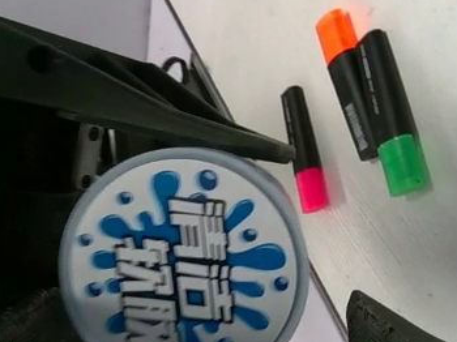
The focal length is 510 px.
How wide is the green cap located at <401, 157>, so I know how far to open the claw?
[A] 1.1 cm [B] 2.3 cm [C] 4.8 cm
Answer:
B
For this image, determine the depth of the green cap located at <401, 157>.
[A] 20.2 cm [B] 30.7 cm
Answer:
B
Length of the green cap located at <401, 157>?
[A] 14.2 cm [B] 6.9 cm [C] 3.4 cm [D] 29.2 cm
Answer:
C
